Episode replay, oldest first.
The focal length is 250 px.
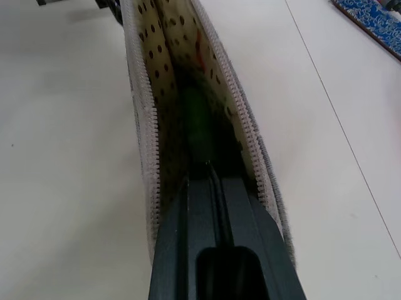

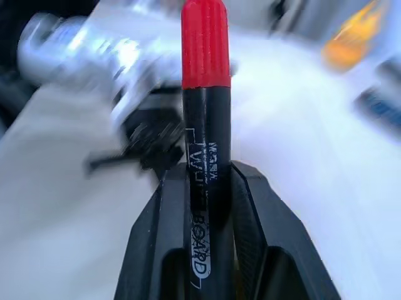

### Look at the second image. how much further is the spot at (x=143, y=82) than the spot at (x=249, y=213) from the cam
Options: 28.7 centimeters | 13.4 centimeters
13.4 centimeters

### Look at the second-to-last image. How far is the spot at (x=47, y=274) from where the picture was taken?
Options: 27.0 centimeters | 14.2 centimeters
14.2 centimeters

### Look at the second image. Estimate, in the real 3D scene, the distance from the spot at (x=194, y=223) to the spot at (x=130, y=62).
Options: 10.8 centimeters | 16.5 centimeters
16.5 centimeters

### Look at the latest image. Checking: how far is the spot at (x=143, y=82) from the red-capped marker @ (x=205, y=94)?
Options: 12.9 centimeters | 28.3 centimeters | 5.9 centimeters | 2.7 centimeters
12.9 centimeters

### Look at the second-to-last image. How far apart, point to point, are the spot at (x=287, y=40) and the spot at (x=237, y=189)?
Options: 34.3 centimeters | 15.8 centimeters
34.3 centimeters

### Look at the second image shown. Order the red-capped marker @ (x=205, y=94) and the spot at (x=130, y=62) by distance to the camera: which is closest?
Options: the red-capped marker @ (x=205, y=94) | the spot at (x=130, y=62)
the red-capped marker @ (x=205, y=94)

